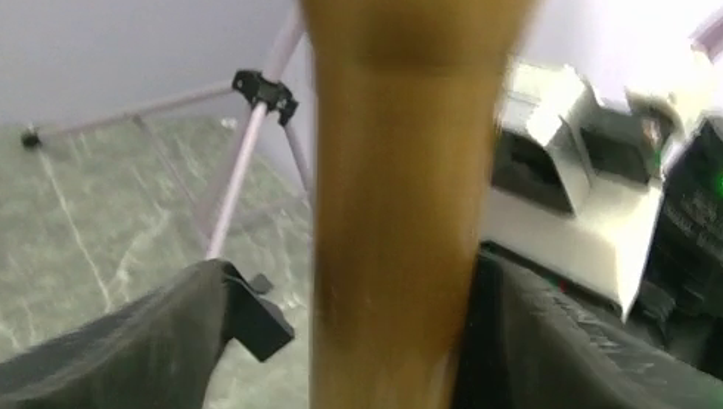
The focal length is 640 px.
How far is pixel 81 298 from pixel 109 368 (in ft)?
2.007

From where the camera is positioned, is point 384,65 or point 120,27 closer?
point 384,65

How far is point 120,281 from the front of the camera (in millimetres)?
689

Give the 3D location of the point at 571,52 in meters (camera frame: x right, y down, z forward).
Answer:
(0.277, -0.200, 0.824)

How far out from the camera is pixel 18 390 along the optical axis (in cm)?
7.5

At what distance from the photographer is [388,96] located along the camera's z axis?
10.1 cm

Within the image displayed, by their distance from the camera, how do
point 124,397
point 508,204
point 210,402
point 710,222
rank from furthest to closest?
point 210,402, point 710,222, point 508,204, point 124,397

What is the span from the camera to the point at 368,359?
0.402 feet

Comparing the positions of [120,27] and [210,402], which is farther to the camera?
[120,27]

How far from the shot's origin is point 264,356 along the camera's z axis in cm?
37.7

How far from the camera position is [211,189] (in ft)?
3.009

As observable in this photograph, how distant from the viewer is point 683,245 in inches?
8.69

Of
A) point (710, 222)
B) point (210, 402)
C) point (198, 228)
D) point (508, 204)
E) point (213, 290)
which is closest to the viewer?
point (213, 290)

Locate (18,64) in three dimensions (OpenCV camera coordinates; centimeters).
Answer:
(-40.5, -16.6, 76.6)

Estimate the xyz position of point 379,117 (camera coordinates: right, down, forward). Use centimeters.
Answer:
(0.3, -1.4, 10.3)

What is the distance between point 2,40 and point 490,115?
779 mm

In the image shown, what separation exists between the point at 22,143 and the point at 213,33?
32.0cm

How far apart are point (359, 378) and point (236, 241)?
29.20 inches

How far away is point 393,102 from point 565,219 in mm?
85

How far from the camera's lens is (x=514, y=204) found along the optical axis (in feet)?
0.580

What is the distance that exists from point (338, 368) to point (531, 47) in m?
0.803

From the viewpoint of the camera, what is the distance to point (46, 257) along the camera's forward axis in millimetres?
665
